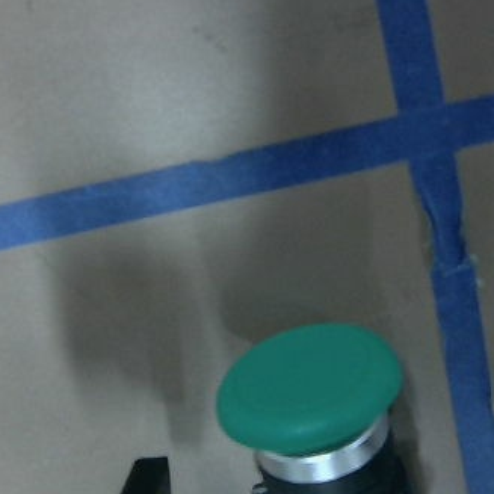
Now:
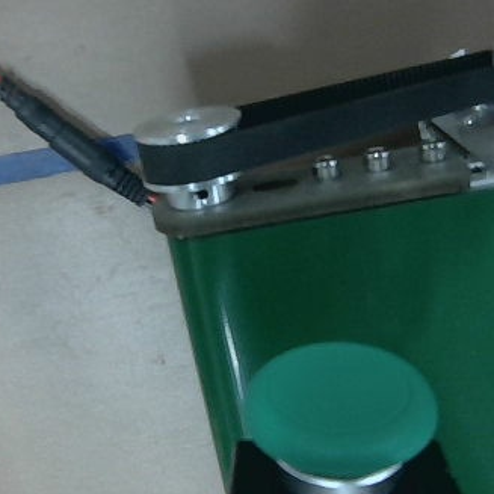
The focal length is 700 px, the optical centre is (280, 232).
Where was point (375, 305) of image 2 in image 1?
out of view
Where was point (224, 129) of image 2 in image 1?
out of view
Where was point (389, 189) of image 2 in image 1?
out of view
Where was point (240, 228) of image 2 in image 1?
out of view
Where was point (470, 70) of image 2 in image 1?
out of view
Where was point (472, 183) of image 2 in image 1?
out of view
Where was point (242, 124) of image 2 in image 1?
out of view
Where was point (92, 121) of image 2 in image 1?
out of view
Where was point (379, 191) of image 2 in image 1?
out of view
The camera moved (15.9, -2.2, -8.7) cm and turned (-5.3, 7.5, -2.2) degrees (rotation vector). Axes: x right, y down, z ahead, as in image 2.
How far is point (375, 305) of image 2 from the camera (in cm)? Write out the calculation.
Match in image 1: out of view, so can't triangulate
Depth ≈ 19.0 cm
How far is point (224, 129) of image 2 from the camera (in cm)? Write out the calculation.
Match in image 1: out of view, so can't triangulate
Depth ≈ 17.2 cm
